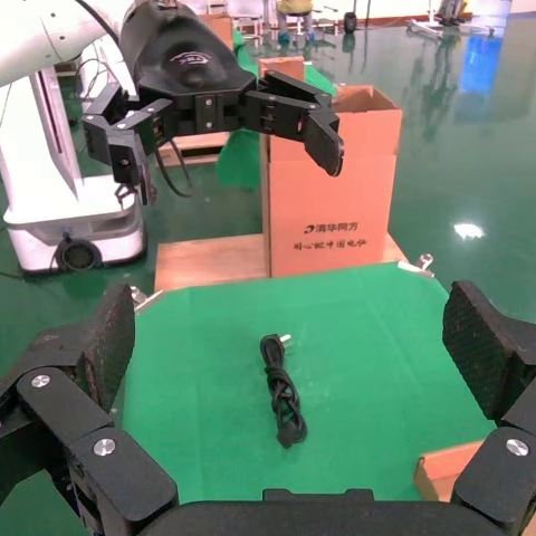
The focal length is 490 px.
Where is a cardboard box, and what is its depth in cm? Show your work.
Location: (325, 211)
Opposite edges: (263, 182), (394, 179)
Span in the image = sqrt((394 - 263)**2 + (182 - 179)**2) = 131 px
Actual span ~ 42.4 cm
Distance = focal length * actual span / span in the image = 490 * 42.4 / 131 = 158.6 cm
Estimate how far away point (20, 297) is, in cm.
212.5
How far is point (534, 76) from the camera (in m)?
4.285
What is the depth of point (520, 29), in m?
5.712
